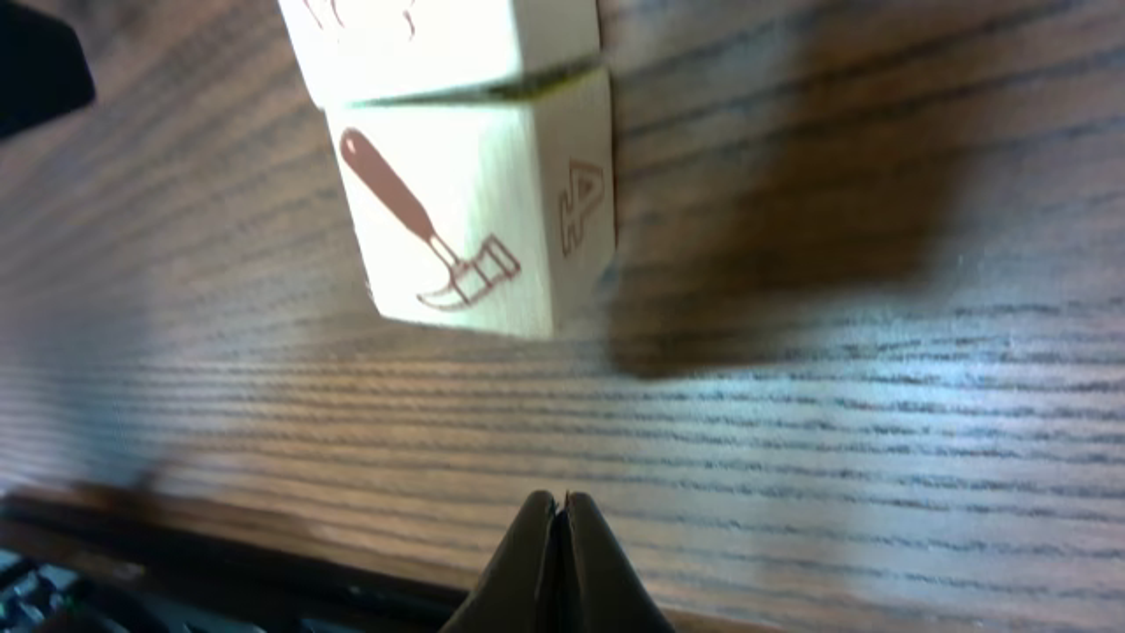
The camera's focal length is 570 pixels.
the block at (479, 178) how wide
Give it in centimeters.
Around 3.9cm

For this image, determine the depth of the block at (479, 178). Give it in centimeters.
Around 6.9cm

